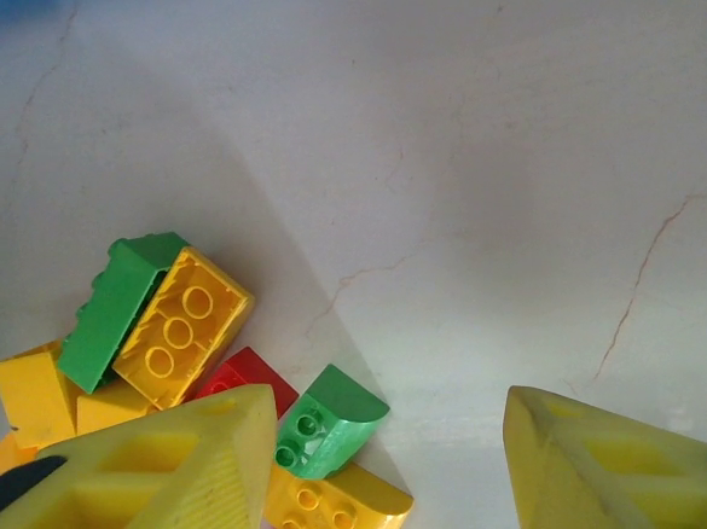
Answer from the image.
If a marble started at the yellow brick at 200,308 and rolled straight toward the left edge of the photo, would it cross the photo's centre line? No
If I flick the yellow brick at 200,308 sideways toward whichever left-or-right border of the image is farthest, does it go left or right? Right
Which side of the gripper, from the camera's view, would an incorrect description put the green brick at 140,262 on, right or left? Right
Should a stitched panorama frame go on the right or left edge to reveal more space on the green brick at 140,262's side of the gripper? Left
